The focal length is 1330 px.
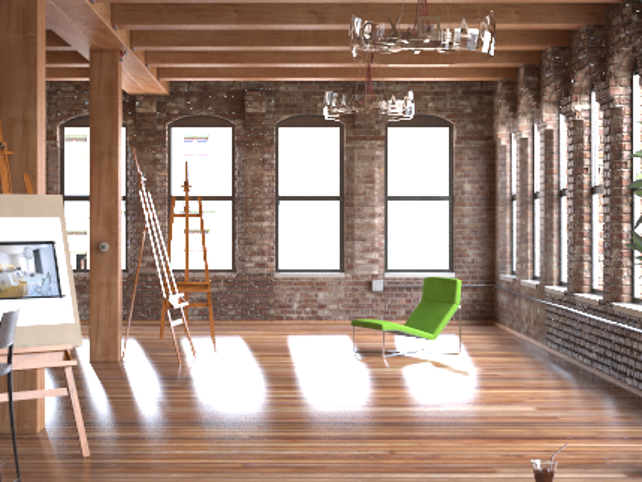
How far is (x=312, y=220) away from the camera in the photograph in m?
18.1

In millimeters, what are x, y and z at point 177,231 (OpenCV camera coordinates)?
(-1964, -134, 18049)

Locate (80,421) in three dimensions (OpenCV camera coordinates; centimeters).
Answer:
(-144, 107, 788)

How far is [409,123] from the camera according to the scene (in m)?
18.1

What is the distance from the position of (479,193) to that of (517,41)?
5052 mm

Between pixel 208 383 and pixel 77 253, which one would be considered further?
pixel 77 253

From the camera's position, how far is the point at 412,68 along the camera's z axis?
52.6ft

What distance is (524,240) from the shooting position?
52.8 feet

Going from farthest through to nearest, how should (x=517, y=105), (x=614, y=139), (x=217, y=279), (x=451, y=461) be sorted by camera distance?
1. (x=217, y=279)
2. (x=517, y=105)
3. (x=614, y=139)
4. (x=451, y=461)

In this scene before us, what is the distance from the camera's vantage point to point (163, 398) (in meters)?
10.4

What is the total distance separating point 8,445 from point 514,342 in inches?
326

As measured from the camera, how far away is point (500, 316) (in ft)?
57.6

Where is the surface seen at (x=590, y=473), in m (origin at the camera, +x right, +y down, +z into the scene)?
(1.49, 1.29, 7.44)

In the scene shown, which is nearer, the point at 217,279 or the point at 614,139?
the point at 614,139

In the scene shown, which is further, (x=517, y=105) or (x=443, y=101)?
(x=443, y=101)

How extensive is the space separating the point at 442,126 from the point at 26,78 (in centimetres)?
1019

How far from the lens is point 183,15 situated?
11.6 metres

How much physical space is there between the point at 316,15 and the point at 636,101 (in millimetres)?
2874

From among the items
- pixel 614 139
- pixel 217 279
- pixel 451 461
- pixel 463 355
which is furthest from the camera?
pixel 217 279

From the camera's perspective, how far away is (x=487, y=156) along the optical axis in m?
18.0

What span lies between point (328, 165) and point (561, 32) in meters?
5.56

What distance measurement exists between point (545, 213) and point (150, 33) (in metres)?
4.79

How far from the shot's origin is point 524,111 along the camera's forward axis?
16.0 metres
